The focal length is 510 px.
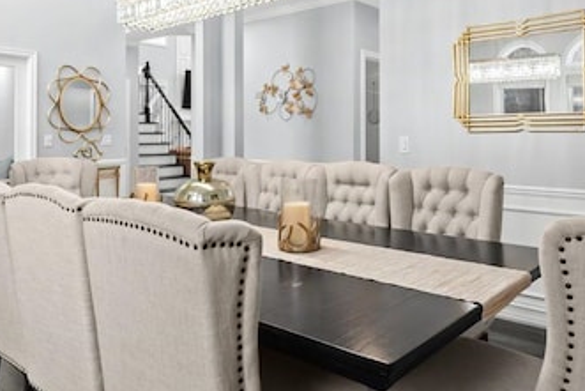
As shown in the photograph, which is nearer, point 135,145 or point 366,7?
point 366,7

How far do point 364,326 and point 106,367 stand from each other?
0.64 m

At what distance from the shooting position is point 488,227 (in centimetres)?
222

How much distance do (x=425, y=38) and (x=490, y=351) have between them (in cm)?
249

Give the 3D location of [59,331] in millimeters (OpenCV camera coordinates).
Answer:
(-628, 359, 1482)

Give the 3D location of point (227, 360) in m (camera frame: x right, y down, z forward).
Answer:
(-0.12, 0.31, 1.06)

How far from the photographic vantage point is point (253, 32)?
6432 millimetres

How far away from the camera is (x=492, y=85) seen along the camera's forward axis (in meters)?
3.16

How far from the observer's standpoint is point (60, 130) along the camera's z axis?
6.01 meters

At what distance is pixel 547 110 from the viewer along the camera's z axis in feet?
9.68

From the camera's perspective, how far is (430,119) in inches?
139

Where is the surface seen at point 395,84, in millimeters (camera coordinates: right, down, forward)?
(771, -838, 3719)

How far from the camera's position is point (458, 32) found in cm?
330

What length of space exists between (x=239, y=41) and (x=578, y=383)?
5.22 m

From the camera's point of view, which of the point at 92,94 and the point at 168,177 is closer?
the point at 92,94

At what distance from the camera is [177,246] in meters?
1.01

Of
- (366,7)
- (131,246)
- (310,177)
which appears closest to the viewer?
(131,246)

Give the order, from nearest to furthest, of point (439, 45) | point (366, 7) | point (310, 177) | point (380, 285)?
point (380, 285), point (310, 177), point (439, 45), point (366, 7)

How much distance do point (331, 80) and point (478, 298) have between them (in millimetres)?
4527

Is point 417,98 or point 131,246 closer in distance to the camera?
point 131,246

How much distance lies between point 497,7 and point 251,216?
203cm

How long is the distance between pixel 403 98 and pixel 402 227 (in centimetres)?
152

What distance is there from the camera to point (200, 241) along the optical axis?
3.17ft
